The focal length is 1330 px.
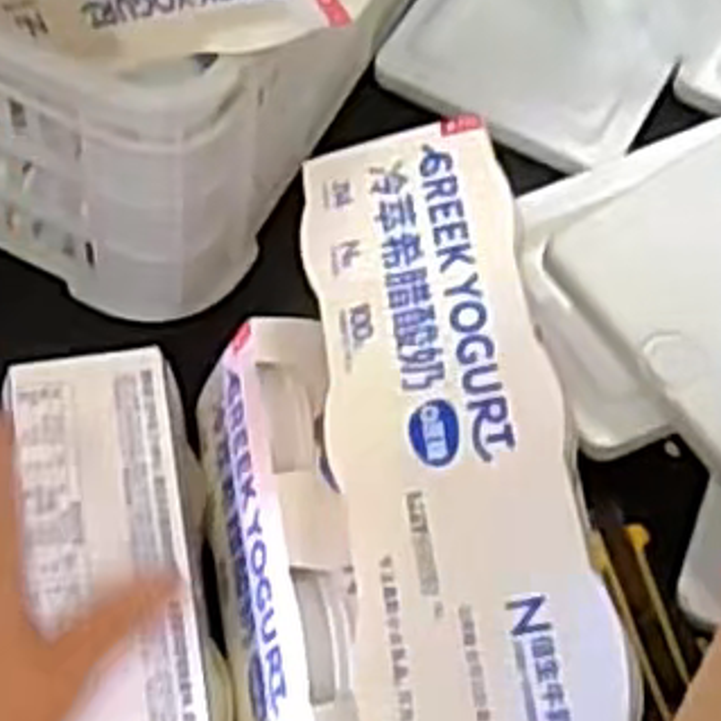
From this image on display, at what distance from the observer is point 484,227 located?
53.3cm

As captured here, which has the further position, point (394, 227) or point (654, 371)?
point (654, 371)

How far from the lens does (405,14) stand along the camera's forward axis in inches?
29.94

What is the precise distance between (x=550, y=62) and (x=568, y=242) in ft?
0.626

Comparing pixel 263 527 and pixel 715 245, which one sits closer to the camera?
pixel 263 527

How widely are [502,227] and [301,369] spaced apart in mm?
98

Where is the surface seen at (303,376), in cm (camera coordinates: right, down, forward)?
(-2.3, 0.6, 53.8)

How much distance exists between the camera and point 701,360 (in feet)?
1.961

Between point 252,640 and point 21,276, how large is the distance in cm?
22.3

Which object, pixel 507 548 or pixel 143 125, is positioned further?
pixel 143 125

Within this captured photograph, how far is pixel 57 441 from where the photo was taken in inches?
21.96

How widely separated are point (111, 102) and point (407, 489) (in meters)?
0.191

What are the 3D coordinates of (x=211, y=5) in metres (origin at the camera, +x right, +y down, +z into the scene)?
(-0.058, -0.138, 0.505)

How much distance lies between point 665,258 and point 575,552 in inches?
7.84

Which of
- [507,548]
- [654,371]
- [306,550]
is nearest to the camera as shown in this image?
[507,548]

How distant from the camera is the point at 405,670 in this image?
0.456 m

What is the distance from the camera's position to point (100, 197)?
58.6 centimetres

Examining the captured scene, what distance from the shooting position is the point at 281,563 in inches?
20.55

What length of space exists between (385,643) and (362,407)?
3.51 inches

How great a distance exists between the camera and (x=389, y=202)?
0.551 meters

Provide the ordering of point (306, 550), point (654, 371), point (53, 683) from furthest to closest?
point (654, 371) > point (306, 550) > point (53, 683)

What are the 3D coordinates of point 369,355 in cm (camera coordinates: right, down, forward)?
(0.3, -0.2, 51.9)

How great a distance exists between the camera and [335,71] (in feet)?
2.310
